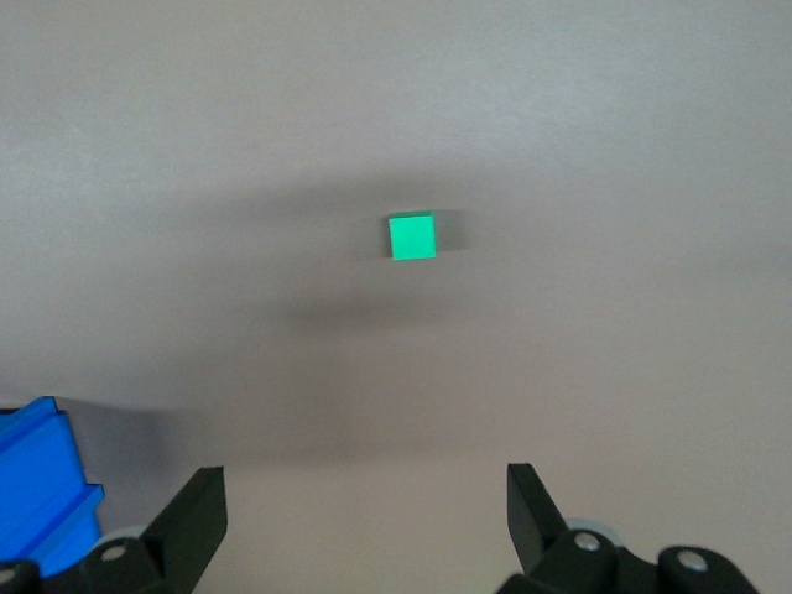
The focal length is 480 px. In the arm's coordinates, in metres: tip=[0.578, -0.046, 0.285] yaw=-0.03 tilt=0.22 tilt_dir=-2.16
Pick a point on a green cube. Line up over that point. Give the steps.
Green cube: pixel (411, 229)
Where the gripper would land: (420, 270)
Error right in the image ≈ -0.005 m
Error up in the image ≈ 0.043 m
Image right, in the arm's axes = (cos(yaw), sin(yaw)) = (cos(-0.03), sin(-0.03)) = (1.000, -0.030)
Image up, in the arm's axes = (-sin(yaw), cos(yaw)) = (0.030, 1.000)
Move = error right * image right + error up * image up = -0.005 * (1.000, -0.030) + 0.043 * (0.030, 1.000) = (-0.004, 0.043) m
Goal = tip + move = (0.578, -0.046) + (-0.004, 0.043) = (0.574, -0.003) m
Length of the move = sqrt((-0.004)^2 + 0.043^2) = 0.043 m
Lined up already (within 0.02 m)? 0.043 >= 0.02, so no
